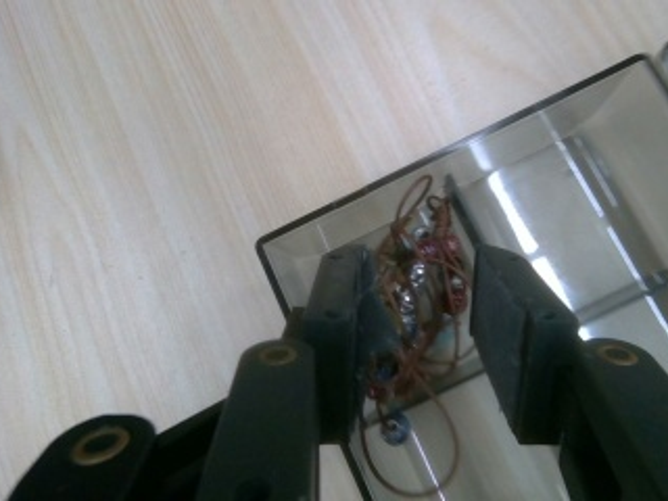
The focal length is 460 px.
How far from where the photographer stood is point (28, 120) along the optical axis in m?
0.21

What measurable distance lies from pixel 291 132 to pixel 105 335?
109 mm

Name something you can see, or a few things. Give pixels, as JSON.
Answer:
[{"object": "clear plastic box", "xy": [612, 157]}]

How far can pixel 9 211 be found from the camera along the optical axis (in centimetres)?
20.4

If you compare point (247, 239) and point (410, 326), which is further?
point (247, 239)

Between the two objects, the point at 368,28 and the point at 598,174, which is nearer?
the point at 598,174

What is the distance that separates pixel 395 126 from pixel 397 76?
0.02m

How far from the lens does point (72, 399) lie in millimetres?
186

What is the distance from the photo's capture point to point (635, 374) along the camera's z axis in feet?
0.20

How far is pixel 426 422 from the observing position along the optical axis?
0.16 metres

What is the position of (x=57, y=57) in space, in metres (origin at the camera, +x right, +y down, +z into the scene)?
(-0.120, -0.085, 0.210)

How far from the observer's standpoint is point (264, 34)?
192 millimetres

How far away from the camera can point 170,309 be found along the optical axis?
184 mm

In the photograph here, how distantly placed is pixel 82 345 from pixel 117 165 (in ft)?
0.24

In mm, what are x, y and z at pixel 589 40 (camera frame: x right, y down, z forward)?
(99, -81, 165)

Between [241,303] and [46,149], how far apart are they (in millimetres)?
110

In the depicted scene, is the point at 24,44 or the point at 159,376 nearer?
the point at 159,376

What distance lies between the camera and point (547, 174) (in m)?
0.16
